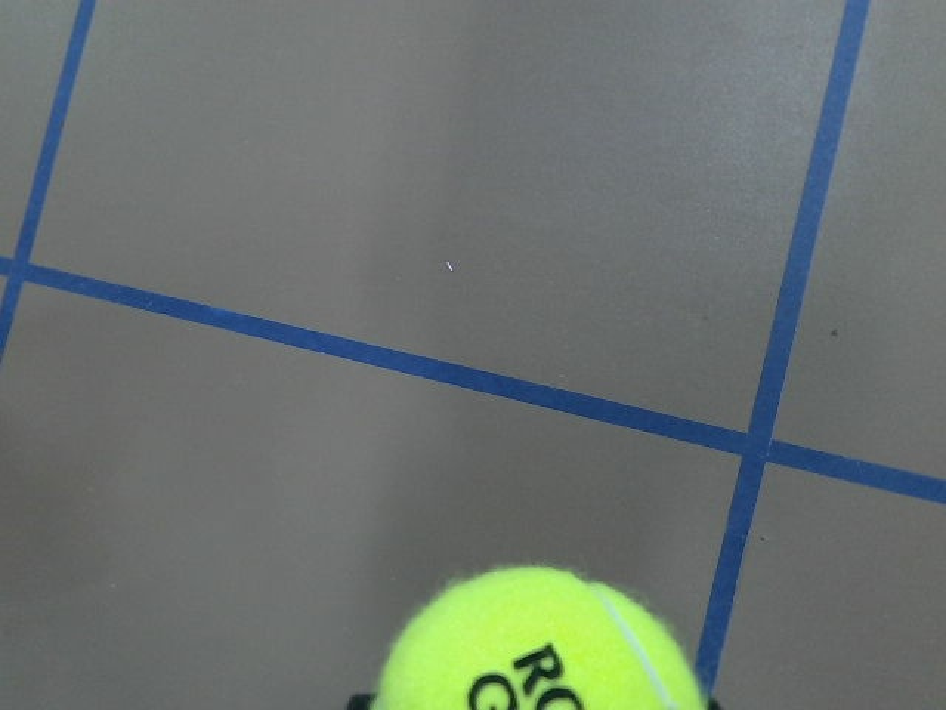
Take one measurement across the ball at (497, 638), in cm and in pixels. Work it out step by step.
True size ≈ 4.7 cm
Edges: (398, 638), (673, 638)
Apparent size = 673 - 398 = 275 px
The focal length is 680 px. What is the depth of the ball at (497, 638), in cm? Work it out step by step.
Depth = focal length · true size / apparent size = 680 · 4.7 / 275 = 11.6 cm
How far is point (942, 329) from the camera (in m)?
0.29
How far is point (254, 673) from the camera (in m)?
0.34
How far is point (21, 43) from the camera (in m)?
0.39
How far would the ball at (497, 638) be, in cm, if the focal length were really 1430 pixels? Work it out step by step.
Depth = focal length · true size / apparent size = 1430 · 4.7 / 275 = 24.4 cm
